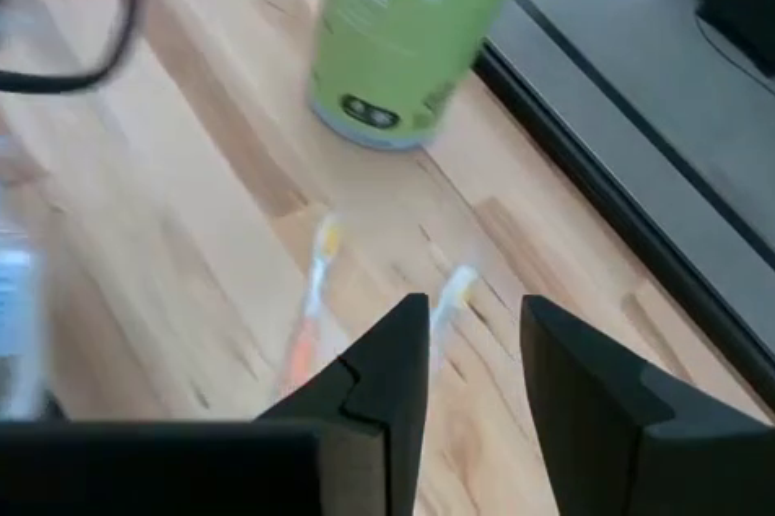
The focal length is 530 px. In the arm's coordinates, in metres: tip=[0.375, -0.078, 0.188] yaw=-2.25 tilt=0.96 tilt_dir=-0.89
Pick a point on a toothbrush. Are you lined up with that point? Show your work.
Toothbrush: at (455, 293)
Where the gripper would land if lowered straight down: (331, 464)
Gap right in the picture ≈ 0.070 m
Gap up in the picture ≈ 0.106 m
Picture right, in the arm's axes = (cos(yaw), sin(yaw)) = (cos(-2.25), sin(-2.25)) = (-0.628, -0.778)
Picture up, in the arm's axes = (-sin(yaw), cos(yaw)) = (0.778, -0.628)
Move = gap right × picture right + gap up × picture up = 0.070 × (-0.628, -0.778) + 0.106 × (0.778, -0.628) = (0.039, -0.121) m
New position = tip + move = (0.375, -0.078) + (0.039, -0.121) = (0.414, -0.199) m
Length of the move = √(0.039² + (-0.121)²) = 0.127 m
Lined up (within 0.02 m)? 0.127 ≥ 0.02, so no
